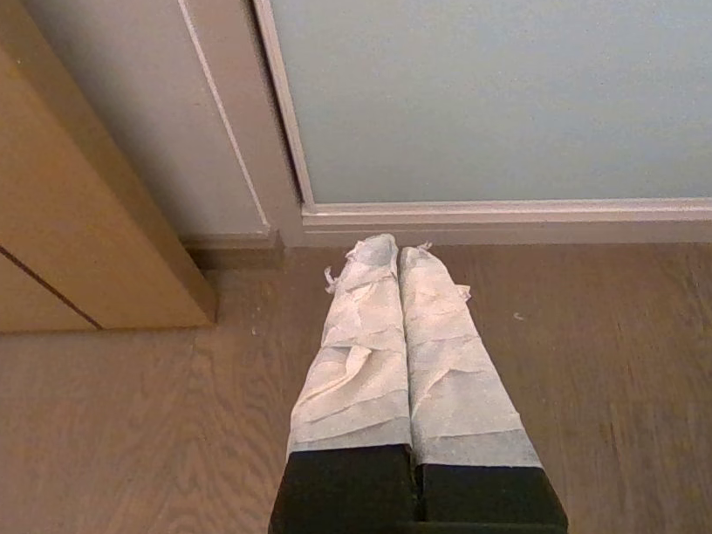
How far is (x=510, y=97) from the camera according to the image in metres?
0.567

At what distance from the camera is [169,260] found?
58.5 cm

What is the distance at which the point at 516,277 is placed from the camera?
2.508ft

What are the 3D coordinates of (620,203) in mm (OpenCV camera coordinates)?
(337, -80, 734)

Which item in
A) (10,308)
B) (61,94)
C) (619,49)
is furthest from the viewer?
(10,308)

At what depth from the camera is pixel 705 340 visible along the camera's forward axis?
2.343 ft

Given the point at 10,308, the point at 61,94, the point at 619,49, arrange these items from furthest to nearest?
the point at 10,308, the point at 619,49, the point at 61,94

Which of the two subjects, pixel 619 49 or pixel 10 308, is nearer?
pixel 619 49

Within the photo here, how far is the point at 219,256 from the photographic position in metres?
0.764

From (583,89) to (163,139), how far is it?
0.418 meters

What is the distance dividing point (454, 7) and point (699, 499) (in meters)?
0.582

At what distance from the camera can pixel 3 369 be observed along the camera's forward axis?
0.739 m

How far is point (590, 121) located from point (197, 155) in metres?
0.412

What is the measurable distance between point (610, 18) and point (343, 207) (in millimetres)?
375

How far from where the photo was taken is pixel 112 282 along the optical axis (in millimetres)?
613

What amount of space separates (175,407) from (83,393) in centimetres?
12.8

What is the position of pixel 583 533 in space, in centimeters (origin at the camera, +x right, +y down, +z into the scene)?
(24.9, 29.3, 61.9)

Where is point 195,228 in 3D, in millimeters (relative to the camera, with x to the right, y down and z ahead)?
(-205, -49, 720)

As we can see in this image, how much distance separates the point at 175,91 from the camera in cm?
51.7

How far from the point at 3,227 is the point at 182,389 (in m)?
0.297

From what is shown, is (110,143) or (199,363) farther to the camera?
(199,363)

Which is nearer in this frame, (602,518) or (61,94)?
(61,94)

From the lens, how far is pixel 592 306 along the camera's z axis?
2.430 feet
